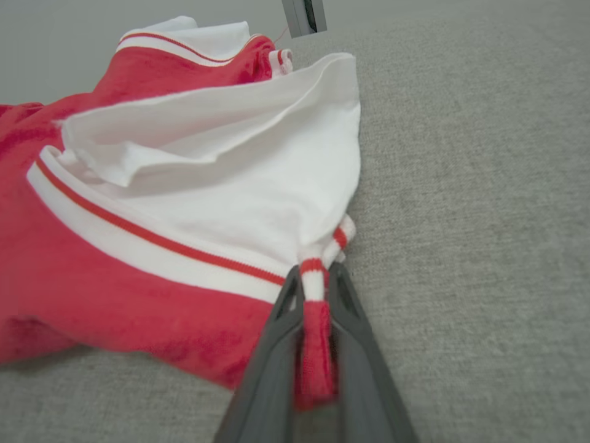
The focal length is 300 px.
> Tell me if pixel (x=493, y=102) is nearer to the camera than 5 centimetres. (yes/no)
no
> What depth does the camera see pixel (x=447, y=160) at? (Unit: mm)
~114 millimetres
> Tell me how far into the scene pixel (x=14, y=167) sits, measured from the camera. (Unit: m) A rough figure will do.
~0.17 metres
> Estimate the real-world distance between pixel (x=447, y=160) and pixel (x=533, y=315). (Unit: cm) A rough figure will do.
~6 centimetres
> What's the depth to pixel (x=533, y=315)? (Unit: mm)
~76 millimetres
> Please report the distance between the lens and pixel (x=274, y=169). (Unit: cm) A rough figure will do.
~12 centimetres
